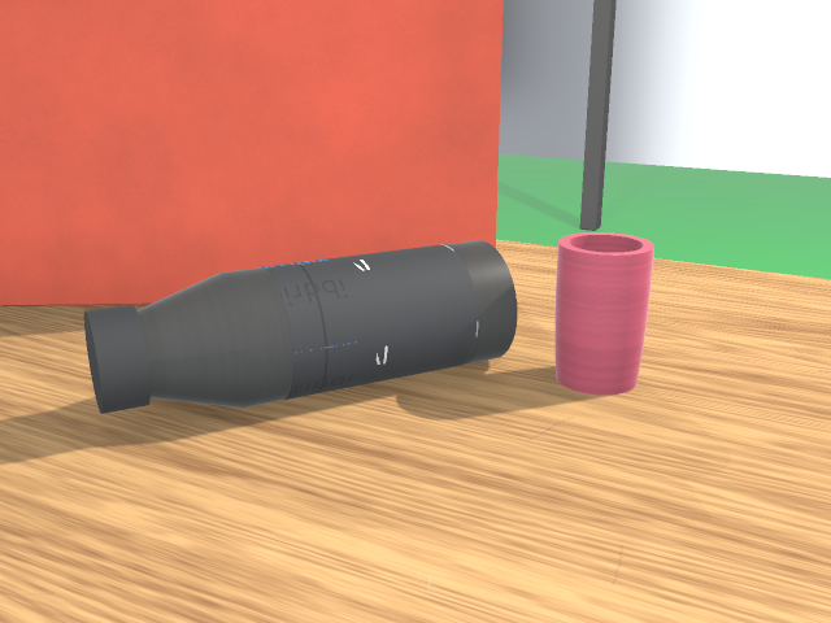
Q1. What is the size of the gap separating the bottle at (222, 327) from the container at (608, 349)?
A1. 0.5 inches

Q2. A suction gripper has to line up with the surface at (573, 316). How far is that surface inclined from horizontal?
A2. 88 deg

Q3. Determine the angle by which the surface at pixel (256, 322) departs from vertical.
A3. 31 deg

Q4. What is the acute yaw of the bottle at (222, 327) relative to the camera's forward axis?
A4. 63 deg

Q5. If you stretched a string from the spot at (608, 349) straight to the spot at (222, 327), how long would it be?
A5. 4.7 inches

